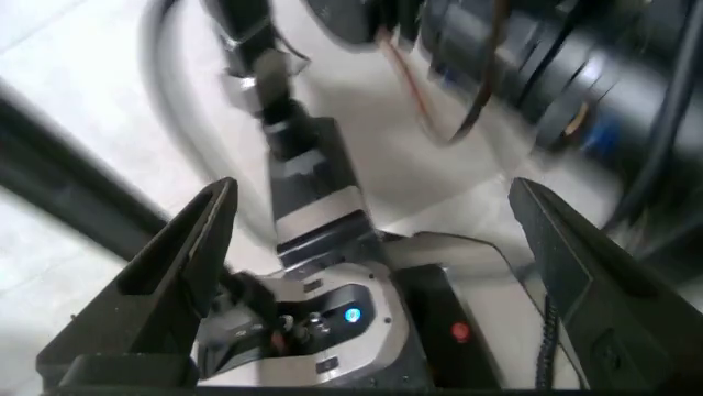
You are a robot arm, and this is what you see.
which is nearer, pixel (316, 351) or pixel (112, 29)
Answer: Pixel (316, 351)
Pixel (459, 367) vs pixel (505, 139): is the first one farther from the camera?
Answer: No
How far does pixel (374, 117) lie from the point of view of this shot, in cm? Round it.
Answer: 82 cm
For this image, determine the depth of pixel (394, 238). Use cm. Round it.
Answer: 77 cm
Distance from camera to pixel (376, 75): does it exceed 40 cm?
Answer: Yes
Distance, pixel (459, 367) to pixel (394, 238), in cm? Round it.
Answer: 28 cm
